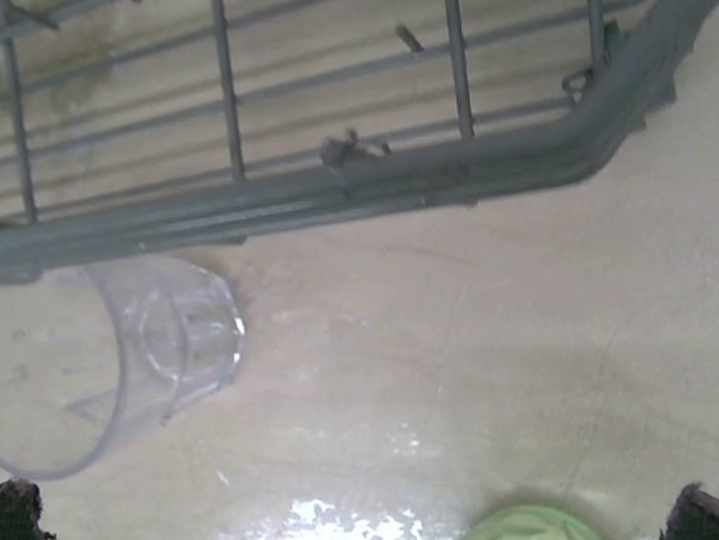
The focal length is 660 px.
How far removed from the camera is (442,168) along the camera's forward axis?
100 millimetres

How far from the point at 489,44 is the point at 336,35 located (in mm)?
63

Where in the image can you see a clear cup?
(92,364)

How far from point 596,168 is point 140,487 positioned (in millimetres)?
279

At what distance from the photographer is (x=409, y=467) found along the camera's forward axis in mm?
262

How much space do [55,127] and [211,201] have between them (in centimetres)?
25.1

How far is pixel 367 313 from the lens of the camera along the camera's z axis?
10.53 inches

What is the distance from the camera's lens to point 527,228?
0.245 m

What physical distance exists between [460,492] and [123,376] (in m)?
0.137

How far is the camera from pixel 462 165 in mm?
100

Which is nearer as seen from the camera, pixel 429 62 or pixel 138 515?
pixel 429 62

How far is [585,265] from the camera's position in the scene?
238mm

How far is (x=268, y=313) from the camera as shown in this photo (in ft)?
0.931

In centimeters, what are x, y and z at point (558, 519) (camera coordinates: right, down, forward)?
(7.2, 9.0, 23.4)

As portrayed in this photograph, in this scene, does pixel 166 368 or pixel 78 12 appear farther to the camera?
pixel 78 12

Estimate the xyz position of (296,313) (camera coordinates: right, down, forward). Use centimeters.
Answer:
(-2.7, 1.9, 27.9)

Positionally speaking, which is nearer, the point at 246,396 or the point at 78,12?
the point at 246,396

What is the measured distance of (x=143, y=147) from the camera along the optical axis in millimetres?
307
